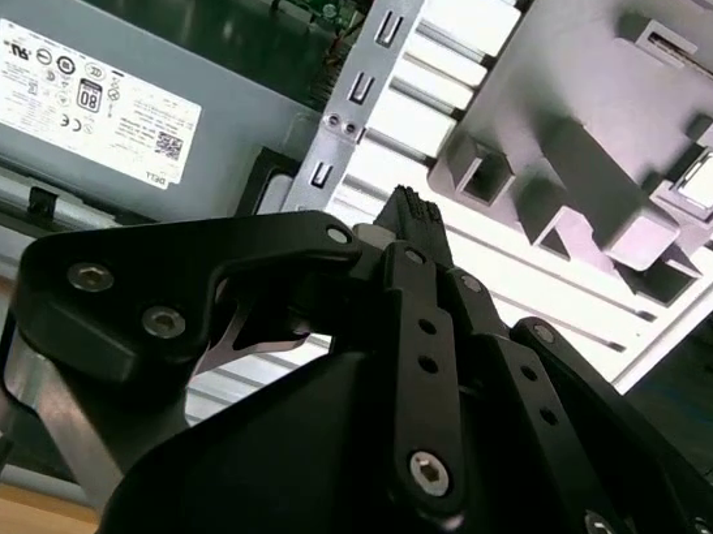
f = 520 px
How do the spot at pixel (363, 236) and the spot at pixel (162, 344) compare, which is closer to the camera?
It looks like the spot at pixel (162, 344) is nearer.
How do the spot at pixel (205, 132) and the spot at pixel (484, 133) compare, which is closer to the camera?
It looks like the spot at pixel (205, 132) is nearer.
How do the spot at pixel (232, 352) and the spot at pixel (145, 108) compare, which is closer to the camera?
It looks like the spot at pixel (232, 352) is nearer.
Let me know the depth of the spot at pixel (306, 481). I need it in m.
I'd say 0.065 metres.
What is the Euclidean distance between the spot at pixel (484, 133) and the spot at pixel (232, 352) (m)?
~0.298 metres
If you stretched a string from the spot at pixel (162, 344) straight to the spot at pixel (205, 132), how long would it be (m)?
Just about 0.156 metres.
